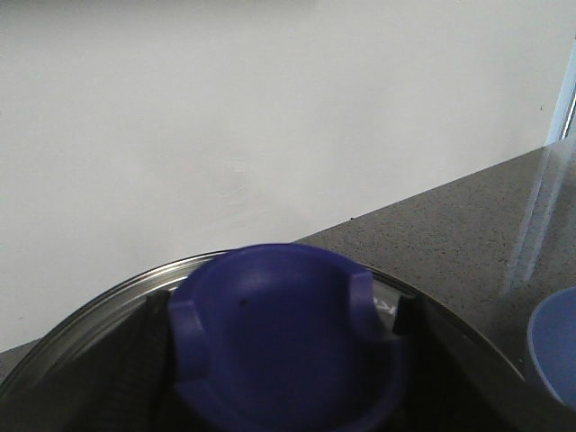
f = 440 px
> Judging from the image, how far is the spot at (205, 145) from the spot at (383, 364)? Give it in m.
Around 0.298 meters.
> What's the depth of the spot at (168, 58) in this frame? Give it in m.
Around 0.326 meters.
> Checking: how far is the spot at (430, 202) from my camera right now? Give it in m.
Around 0.538 meters.
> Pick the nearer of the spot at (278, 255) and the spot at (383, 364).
The spot at (383, 364).
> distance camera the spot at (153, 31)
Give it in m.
Around 0.313 meters.
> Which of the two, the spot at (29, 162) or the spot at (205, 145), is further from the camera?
The spot at (205, 145).
